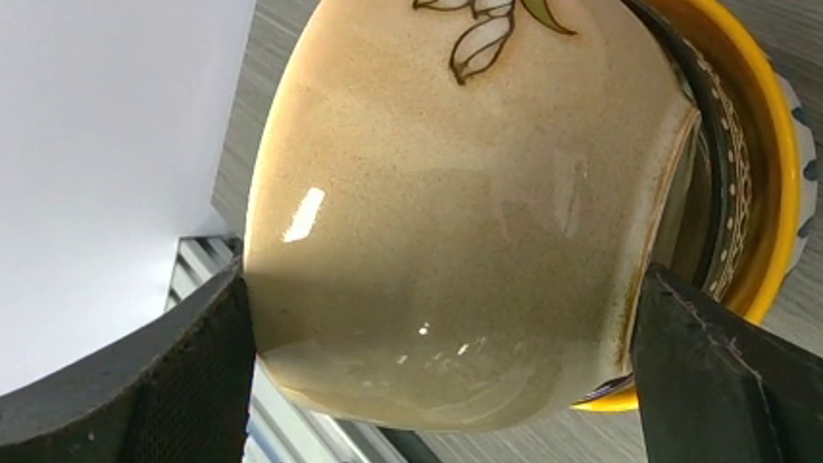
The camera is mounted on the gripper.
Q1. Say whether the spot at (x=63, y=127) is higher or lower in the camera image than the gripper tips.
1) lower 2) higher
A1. 2)

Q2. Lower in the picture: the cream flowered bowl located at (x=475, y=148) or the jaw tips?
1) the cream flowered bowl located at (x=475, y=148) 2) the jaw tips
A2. 2)

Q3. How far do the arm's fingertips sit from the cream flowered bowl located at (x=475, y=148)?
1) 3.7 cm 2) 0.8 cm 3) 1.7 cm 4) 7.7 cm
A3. 1)

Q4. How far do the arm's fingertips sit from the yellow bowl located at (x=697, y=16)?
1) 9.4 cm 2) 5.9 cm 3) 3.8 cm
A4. 1)

